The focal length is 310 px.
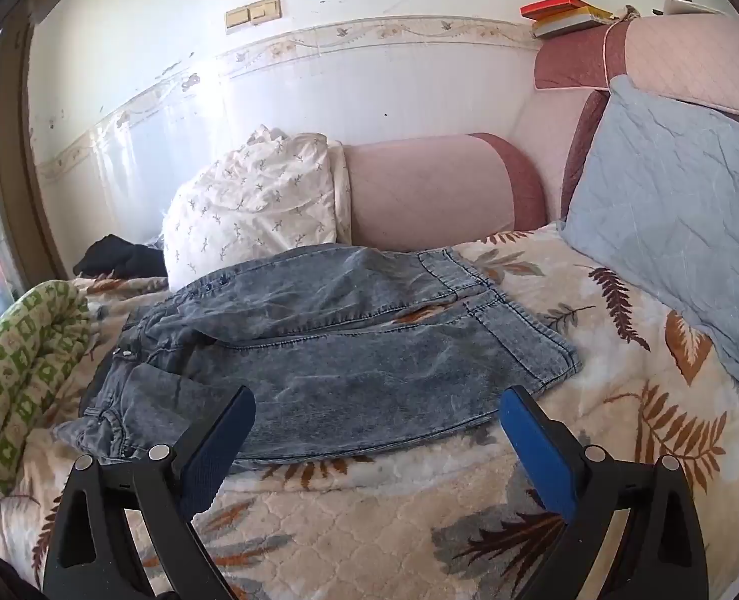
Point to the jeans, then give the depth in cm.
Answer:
(336,346), 33.9 cm

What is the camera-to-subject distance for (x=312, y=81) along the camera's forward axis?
0.671 meters

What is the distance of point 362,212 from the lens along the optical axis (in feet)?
1.869

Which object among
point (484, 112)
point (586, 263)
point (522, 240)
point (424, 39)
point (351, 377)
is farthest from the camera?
point (484, 112)

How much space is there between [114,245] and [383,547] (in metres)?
0.900

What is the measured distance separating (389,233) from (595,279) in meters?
0.382

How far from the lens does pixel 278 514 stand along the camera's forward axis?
0.613ft

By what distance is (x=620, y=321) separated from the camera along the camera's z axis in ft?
0.990

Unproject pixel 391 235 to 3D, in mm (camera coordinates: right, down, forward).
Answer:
(43, -124, 584)

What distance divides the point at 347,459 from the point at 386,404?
6.4 cm

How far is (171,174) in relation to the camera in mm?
754

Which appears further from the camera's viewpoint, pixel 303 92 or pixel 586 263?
pixel 303 92

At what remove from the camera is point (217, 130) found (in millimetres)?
712

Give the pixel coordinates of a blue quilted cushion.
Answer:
[678,216]

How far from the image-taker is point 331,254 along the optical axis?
0.484 meters

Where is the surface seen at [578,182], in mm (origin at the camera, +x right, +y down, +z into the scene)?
(419, -237, 483)

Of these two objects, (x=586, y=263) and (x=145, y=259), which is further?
(x=145, y=259)

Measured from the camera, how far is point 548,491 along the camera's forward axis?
6.4 centimetres

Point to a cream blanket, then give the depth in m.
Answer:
[427,527], 0.165 m

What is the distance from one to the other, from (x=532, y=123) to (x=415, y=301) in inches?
25.40

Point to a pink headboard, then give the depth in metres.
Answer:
(427,190), 0.570 metres
